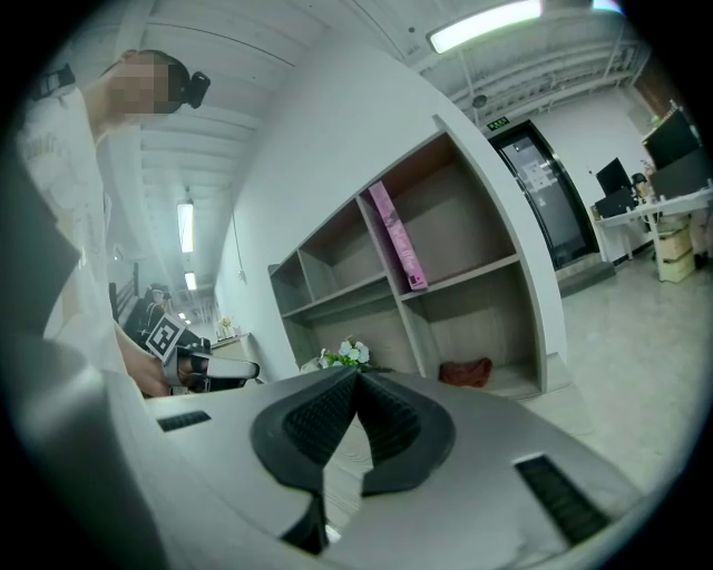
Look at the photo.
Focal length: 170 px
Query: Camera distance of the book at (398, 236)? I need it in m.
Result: 0.325 metres.
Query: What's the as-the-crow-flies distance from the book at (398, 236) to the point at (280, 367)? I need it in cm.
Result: 155.0 centimetres.
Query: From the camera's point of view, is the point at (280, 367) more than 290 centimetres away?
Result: No.
